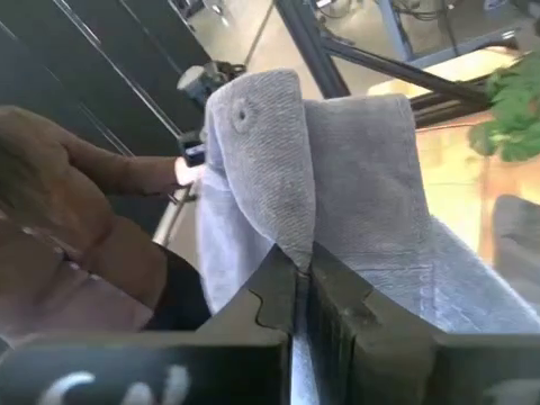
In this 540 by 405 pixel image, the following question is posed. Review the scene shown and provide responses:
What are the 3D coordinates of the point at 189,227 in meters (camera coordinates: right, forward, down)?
(-0.558, 2.533, 0.175)

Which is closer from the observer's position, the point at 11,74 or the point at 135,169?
the point at 135,169

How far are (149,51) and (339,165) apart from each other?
3.394 m

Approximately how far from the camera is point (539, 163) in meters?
0.524

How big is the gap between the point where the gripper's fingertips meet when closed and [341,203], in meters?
0.024

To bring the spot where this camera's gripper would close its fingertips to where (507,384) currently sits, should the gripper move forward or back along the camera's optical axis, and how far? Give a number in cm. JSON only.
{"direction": "back", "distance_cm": 7.2}

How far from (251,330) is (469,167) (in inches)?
24.22

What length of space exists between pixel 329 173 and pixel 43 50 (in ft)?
9.122

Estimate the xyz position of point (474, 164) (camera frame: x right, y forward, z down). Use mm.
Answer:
(322, 580, -59)

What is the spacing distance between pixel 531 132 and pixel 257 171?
525mm

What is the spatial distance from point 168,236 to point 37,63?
1367mm

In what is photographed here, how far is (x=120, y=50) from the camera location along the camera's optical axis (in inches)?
111.43

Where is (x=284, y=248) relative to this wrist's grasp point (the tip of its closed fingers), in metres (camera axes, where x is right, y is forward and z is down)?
(-0.005, -0.013, -0.007)

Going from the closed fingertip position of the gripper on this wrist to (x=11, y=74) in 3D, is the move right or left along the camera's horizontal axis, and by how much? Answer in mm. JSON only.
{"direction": "left", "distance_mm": 1516}

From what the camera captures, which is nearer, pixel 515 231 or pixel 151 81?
pixel 515 231

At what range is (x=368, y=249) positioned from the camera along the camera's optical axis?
0.115 metres

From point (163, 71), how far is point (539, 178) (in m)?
3.176

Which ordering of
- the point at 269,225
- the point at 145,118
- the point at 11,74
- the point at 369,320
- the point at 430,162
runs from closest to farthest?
1. the point at 369,320
2. the point at 269,225
3. the point at 430,162
4. the point at 11,74
5. the point at 145,118

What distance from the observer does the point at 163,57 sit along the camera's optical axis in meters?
3.186

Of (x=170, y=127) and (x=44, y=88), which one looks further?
(x=170, y=127)

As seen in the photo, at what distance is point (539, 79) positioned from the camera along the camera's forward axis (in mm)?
488

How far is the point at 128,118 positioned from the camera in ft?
9.110

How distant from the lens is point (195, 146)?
62.1 centimetres

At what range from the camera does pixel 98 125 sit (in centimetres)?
254.0

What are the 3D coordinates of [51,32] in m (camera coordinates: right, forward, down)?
(-1.427, 2.349, -1.112)

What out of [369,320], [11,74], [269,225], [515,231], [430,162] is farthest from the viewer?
[11,74]

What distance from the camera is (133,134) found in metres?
2.789
